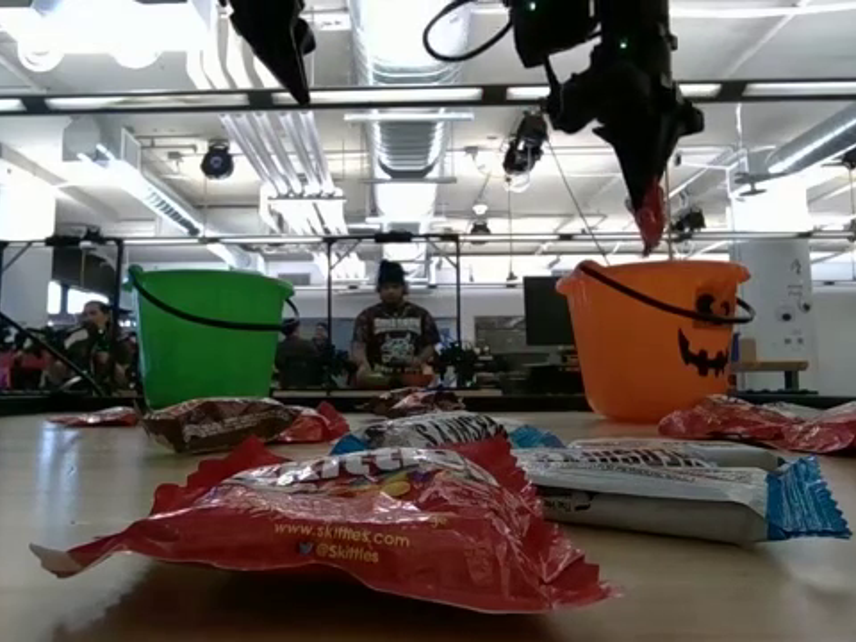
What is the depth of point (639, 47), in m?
0.496
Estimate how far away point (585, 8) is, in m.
0.525
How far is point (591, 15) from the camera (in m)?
0.526
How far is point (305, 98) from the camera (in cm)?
56.3
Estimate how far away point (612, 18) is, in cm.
50.9
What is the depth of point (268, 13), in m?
0.509
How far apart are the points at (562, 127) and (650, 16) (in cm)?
11.7
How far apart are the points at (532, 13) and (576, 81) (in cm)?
11.7
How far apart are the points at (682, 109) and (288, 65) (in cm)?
37.0
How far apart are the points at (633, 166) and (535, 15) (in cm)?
16.7
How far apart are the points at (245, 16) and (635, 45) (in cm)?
33.6
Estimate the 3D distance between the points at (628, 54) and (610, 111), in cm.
5.1
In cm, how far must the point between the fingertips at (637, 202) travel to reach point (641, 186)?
1.6
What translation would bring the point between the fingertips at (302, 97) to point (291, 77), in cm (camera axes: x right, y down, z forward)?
-0.7, -1.1, -1.9
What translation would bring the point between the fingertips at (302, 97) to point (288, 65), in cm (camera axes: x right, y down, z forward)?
-1.0, -2.1, -2.3
